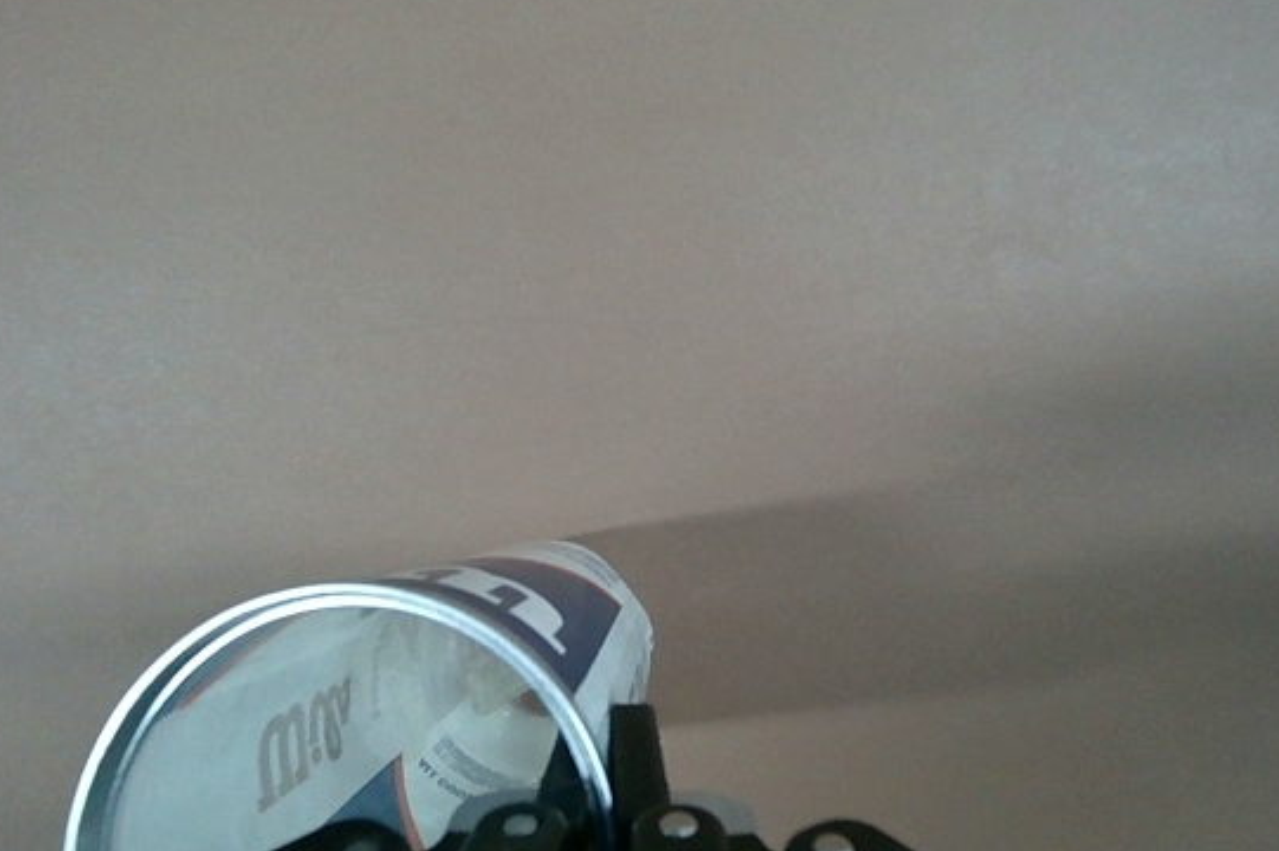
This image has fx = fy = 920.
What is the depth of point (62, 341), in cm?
32.4
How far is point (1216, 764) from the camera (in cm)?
33.8
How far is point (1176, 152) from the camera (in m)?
0.324
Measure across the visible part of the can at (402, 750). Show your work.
Actual size ~ 7.6 cm
Opposite edges: (111, 718), (606, 774)
Apparent size = sqrt((606 - 111)**2 + (774 - 718)**2) = 498 px
